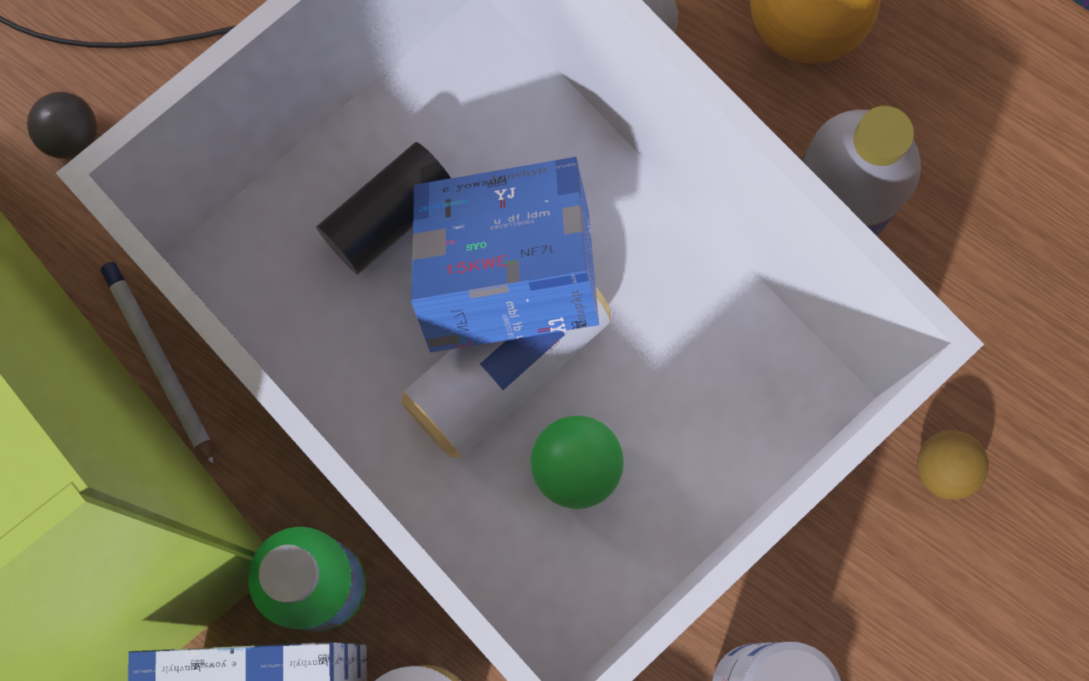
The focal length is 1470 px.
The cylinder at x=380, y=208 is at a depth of 91.5 centimeters.
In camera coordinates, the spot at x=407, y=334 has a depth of 93.9 centimeters.
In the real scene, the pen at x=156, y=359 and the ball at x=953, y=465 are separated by 49.6 centimeters, point to point.
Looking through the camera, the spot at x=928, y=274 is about 95.6 centimeters away.
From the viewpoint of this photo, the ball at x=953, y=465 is 88.8 centimeters away.
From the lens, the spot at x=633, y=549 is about 91.3 centimeters away.
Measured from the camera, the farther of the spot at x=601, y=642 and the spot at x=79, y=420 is the spot at x=601, y=642.
